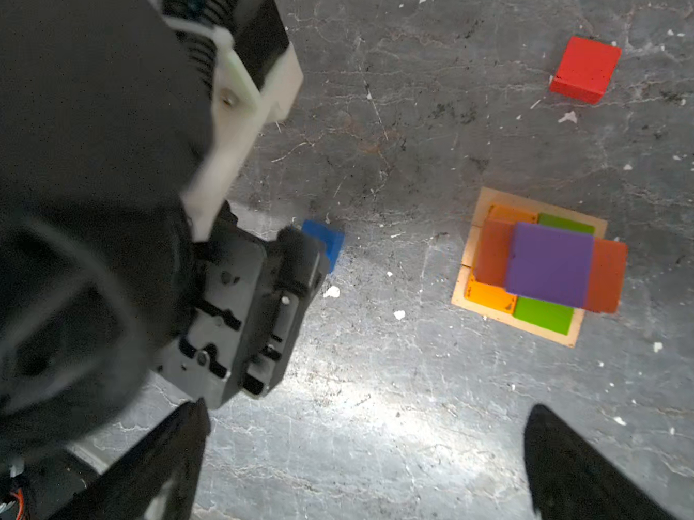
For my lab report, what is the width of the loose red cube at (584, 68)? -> 3.1 cm.
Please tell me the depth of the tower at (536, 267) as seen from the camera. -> 14.7 cm.
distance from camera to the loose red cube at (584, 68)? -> 21.6 cm.
